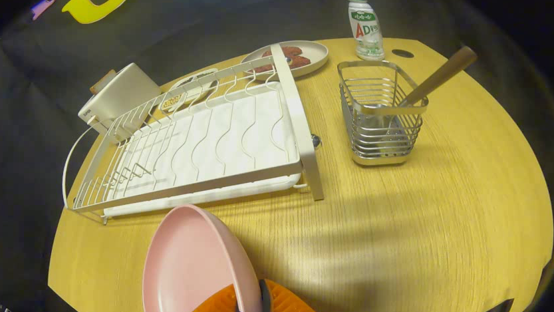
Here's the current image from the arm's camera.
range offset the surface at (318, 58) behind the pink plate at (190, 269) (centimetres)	27
